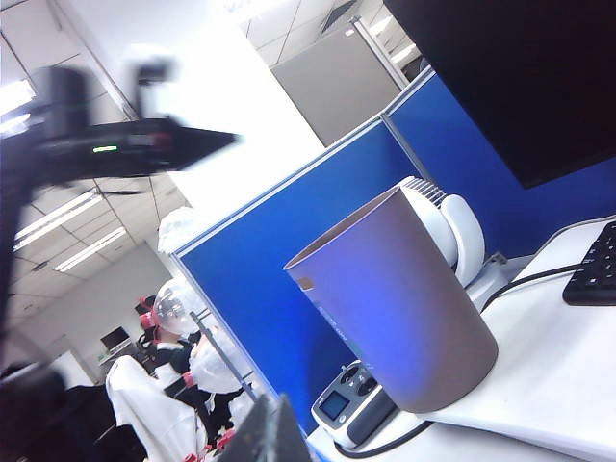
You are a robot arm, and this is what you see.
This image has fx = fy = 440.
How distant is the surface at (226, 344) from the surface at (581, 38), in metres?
1.62
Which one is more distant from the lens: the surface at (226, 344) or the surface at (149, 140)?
surface at (226, 344)
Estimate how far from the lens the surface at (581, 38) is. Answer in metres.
0.48
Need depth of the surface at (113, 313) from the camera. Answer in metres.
5.28
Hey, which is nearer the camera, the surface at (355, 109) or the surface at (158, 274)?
surface at (355, 109)
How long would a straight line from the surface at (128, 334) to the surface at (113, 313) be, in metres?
0.32
